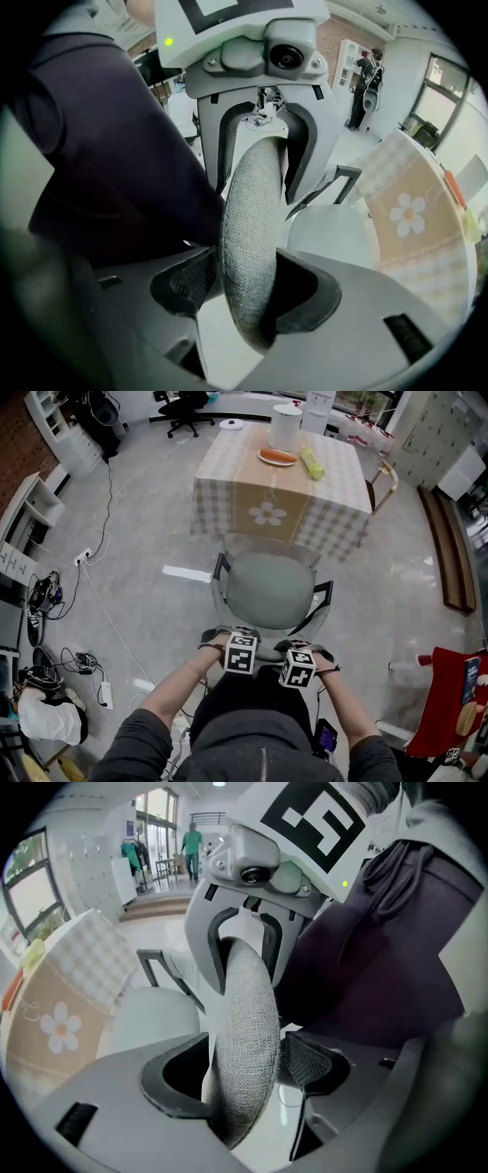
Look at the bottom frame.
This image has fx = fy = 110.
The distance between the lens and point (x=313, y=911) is 100 mm.
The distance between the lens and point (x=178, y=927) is 1512 mm.
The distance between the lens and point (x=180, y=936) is 1402 mm.
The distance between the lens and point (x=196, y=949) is 103 mm.
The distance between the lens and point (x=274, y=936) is 118 mm.
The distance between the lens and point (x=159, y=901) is 1777 mm.
